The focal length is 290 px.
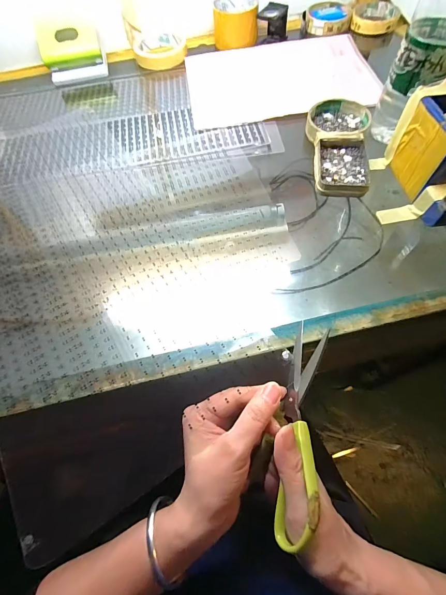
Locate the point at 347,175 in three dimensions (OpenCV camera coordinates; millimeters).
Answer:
(156, -153, 364)

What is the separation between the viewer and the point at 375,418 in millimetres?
959

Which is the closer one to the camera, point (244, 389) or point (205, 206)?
point (244, 389)

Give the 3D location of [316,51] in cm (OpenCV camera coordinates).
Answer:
(16.7, -44.0, 52.1)

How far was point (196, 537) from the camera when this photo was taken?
0.695 feet

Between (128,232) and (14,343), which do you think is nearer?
(14,343)

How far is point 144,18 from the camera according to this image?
1.743 feet

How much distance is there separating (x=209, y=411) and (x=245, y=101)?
0.467 meters

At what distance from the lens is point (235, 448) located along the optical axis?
0.212 meters

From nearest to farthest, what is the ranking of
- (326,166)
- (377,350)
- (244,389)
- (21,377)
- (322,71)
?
1. (244,389)
2. (21,377)
3. (326,166)
4. (322,71)
5. (377,350)

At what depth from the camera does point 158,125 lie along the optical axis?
1.460 ft

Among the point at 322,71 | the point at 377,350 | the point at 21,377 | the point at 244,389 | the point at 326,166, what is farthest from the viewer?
the point at 377,350

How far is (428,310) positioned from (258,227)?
19.6 centimetres

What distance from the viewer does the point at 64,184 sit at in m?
0.391

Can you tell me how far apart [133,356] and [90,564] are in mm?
168

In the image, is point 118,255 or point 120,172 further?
point 120,172

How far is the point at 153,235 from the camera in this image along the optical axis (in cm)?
34.3

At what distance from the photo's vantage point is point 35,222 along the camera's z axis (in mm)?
361

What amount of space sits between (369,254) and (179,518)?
481 millimetres

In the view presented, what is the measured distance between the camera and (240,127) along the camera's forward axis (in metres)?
0.431

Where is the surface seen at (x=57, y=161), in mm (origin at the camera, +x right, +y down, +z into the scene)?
(-237, -194, 416)

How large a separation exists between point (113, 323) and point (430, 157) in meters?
0.371

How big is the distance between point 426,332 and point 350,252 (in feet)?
2.195
